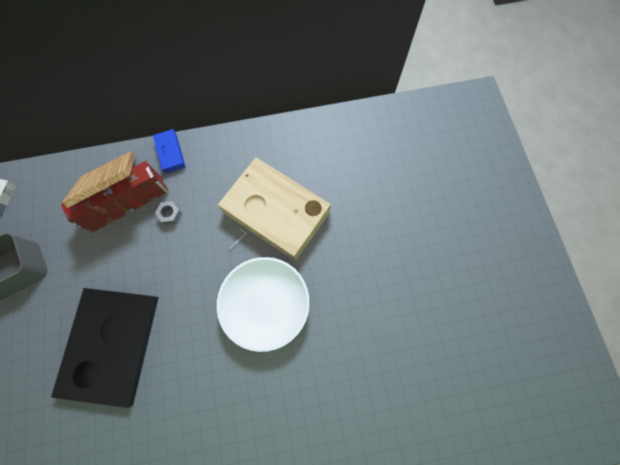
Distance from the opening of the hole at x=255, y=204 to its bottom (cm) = 0.6
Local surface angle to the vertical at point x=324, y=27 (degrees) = 0
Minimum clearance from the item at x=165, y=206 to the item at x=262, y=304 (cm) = 12.9
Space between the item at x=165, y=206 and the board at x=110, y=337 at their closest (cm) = 11.2
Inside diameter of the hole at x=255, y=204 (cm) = 3.3
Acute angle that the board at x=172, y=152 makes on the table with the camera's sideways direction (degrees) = 70
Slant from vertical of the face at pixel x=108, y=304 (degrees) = 90
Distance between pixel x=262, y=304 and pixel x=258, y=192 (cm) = 16.9
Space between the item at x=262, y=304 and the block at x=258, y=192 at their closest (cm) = 1.3
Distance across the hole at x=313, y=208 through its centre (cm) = 2.6
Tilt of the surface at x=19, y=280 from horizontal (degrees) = 90
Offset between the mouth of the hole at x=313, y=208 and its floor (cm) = 3.0
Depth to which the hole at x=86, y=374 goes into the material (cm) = 1.4
